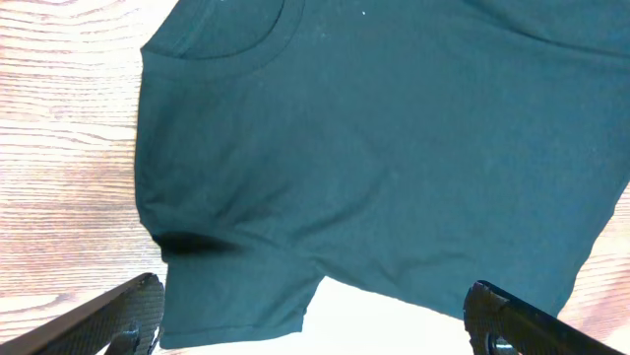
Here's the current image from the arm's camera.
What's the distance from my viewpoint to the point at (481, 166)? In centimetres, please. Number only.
39.0

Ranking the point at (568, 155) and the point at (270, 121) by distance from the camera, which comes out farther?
point at (568, 155)

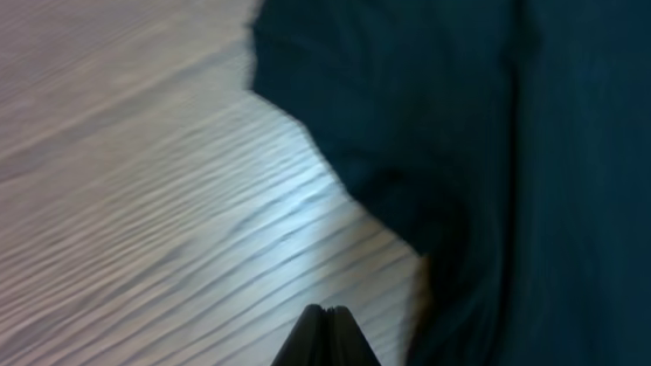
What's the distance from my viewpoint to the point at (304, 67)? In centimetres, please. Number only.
20.3

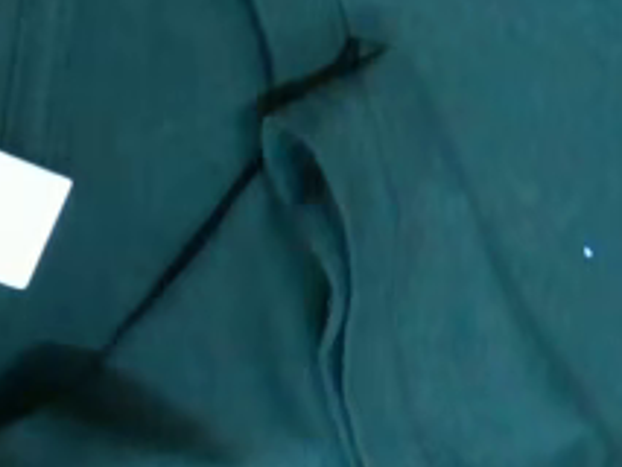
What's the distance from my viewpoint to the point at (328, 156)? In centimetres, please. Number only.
22.6

